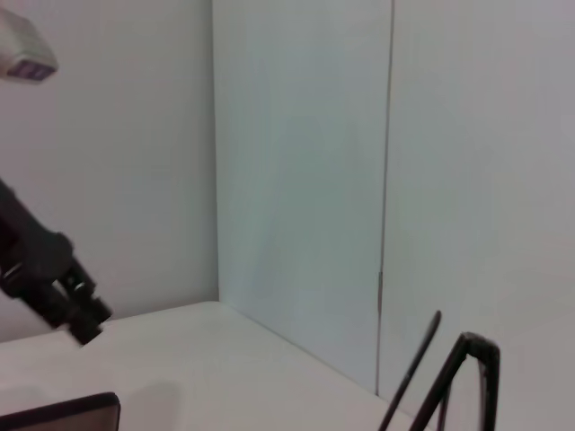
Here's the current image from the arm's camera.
Prompt: What's the depth of the surface at (424, 144) in this frame? [mm] Just the number.
Response: 585

Prompt: Say which is nearer to the lens: the surface at (468, 162) or the surface at (184, 365).
Response: surface at (468, 162)

Prompt: Find the depth of the surface at (49, 368). [mm] Just the number.
Response: 755

Prompt: Which of the surface at (393, 118) and the surface at (122, 81) is the camera farther from?
Response: surface at (122, 81)

Prompt: I'd like the distance from the camera to the surface at (406, 280). [mm] Just the number.
Response: 630

